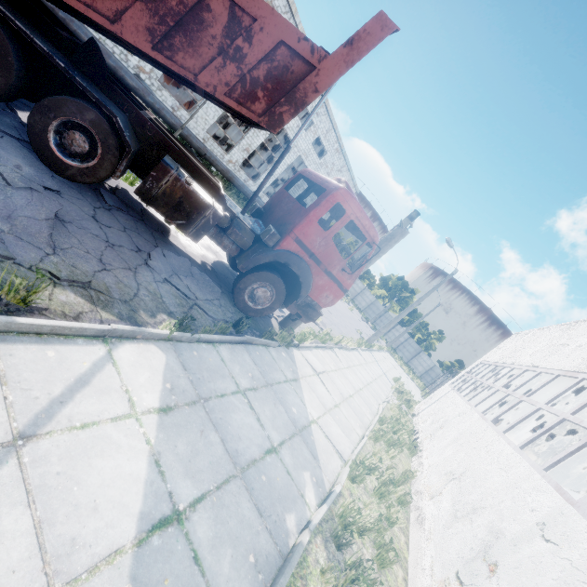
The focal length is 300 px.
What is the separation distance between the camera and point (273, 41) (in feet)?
15.4

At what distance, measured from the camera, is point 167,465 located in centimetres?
292

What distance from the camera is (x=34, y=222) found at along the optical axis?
148 inches

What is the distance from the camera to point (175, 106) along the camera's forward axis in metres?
19.6

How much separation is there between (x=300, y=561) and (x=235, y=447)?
1.42 metres

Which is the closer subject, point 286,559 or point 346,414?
point 286,559

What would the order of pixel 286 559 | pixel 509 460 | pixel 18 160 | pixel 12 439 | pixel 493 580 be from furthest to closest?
pixel 509 460 → pixel 18 160 → pixel 493 580 → pixel 286 559 → pixel 12 439

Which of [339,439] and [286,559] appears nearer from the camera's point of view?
[286,559]

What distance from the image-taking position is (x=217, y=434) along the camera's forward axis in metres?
3.74

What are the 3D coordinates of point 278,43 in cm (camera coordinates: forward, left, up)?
(474, 23, 395)

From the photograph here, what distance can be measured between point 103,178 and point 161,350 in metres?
3.34

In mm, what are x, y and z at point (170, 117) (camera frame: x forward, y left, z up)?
(15704, 6419, 9197)

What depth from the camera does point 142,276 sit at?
497 cm

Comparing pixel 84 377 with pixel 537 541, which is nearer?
pixel 84 377

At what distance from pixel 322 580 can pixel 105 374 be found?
3370 millimetres

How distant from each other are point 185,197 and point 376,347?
25001 mm

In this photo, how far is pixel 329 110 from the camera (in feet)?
88.7

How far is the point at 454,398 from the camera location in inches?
553

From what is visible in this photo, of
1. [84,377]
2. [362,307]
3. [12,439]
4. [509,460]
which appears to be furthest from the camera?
[362,307]

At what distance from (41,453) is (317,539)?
338 centimetres

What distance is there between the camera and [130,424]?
291cm

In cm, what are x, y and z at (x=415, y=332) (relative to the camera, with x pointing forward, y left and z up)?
(5978, -2463, -795)

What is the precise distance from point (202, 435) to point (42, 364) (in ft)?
5.89
